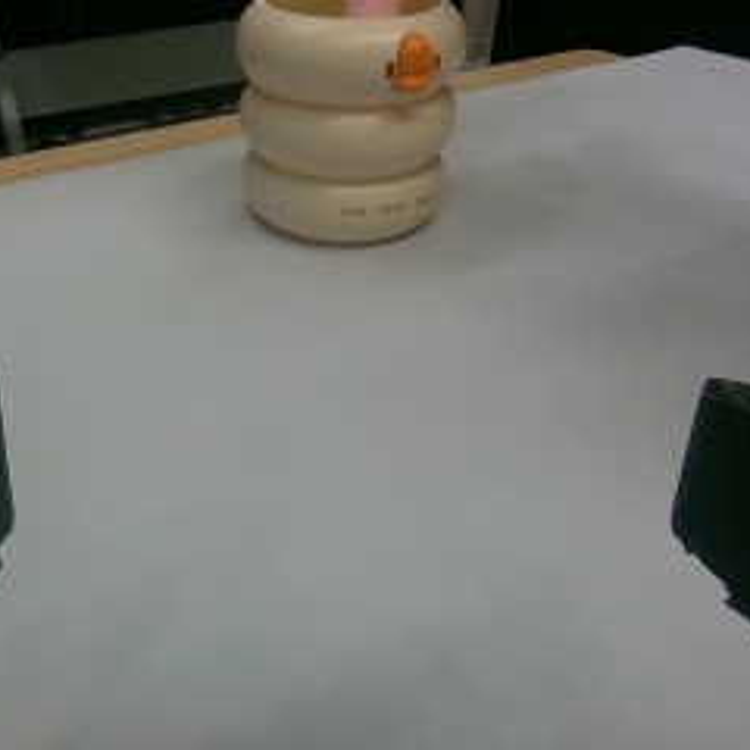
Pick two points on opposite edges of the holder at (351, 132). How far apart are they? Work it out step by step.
Real size: about 9.4 cm
Opposite edges: (242, 121), (451, 121)
Apparent size = 451 - 242 = 209 px
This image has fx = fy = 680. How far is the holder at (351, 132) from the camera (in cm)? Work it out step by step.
Depth = focal length * real size / apparent size = 680 * 9.4 / 209 = 30.6 cm
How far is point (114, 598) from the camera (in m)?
0.181
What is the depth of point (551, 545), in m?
0.192
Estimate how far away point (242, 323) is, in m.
0.280
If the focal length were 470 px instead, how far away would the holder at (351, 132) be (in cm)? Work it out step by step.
Depth = focal length * real size / apparent size = 470 * 9.4 / 209 = 21.1 cm
